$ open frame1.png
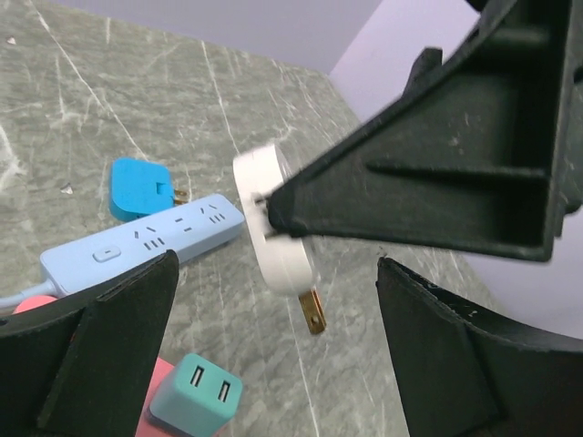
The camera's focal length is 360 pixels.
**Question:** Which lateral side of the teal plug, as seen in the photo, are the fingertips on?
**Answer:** right

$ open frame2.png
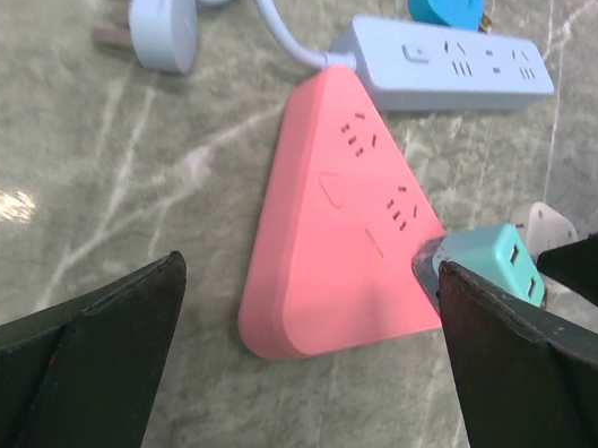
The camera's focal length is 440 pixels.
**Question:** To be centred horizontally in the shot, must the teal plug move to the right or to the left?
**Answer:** left

